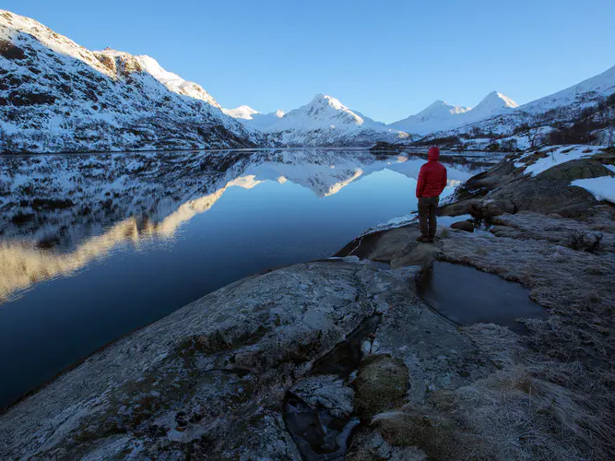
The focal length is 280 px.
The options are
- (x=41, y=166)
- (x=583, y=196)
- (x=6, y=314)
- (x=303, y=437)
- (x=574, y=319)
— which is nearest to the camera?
(x=303, y=437)

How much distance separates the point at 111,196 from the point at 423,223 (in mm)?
25274

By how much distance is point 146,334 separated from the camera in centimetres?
593

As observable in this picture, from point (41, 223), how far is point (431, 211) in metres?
20.1

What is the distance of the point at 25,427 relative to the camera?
12.2 ft

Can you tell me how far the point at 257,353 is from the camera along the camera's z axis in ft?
14.2

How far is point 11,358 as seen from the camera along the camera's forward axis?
20.1 ft

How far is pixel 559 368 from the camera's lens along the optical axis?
12.6 feet

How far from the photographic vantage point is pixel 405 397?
3.61 metres

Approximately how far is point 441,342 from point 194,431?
12.5ft

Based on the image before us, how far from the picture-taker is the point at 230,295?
6.49 m

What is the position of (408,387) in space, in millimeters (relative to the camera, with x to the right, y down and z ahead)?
(1364, 2107, 3766)

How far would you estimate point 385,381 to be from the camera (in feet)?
12.7

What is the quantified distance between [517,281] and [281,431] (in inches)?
270

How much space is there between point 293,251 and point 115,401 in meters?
9.10

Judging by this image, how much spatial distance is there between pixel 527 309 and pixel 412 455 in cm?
473

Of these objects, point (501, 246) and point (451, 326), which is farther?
point (501, 246)

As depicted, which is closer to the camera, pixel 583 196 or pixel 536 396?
pixel 536 396

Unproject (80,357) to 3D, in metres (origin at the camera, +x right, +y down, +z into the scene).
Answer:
(-4.87, 2.73, 6.21)

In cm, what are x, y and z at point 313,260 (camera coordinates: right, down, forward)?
(26, 111, 1047)

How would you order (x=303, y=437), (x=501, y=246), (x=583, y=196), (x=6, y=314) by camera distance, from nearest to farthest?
(x=303, y=437), (x=6, y=314), (x=501, y=246), (x=583, y=196)

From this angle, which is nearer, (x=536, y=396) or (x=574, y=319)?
(x=536, y=396)

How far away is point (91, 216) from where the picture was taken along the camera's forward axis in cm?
1784
